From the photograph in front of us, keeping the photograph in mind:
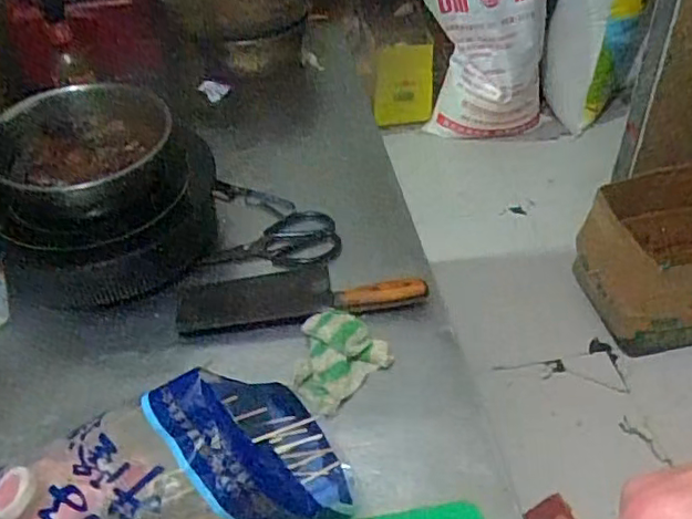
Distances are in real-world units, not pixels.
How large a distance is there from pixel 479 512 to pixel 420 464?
87mm

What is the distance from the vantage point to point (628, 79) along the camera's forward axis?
2268mm

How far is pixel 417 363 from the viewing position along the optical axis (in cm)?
78.7

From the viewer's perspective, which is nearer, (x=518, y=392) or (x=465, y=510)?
(x=465, y=510)

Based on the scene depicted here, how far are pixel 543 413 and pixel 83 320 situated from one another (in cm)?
115.7

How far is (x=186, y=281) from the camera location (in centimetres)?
86.1

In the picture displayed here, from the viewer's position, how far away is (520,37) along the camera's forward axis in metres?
2.059

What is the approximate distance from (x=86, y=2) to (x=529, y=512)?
4.345 ft

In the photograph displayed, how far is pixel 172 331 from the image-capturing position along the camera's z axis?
2.672 ft

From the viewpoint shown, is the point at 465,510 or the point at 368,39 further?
the point at 368,39

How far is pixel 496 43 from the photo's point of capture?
2110 mm

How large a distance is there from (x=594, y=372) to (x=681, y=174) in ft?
1.903

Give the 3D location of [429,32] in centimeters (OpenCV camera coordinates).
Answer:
(26.8, -73.1, 216.5)

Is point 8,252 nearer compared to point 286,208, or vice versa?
point 8,252

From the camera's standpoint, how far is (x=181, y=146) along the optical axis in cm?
93.5

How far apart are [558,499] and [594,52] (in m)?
1.406

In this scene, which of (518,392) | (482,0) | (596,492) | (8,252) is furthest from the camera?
(482,0)

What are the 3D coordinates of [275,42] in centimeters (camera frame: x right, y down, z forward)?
(-12.2, -37.4, 115.9)

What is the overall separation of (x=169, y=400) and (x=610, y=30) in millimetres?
2046

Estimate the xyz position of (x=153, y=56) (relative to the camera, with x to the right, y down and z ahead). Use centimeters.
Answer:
(-33.0, -34.7, 115.1)

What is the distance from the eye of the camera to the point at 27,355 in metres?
0.794

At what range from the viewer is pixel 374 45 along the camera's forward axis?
2.259m

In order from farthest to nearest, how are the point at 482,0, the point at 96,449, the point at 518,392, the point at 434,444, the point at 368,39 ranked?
the point at 368,39 > the point at 482,0 > the point at 518,392 > the point at 434,444 > the point at 96,449
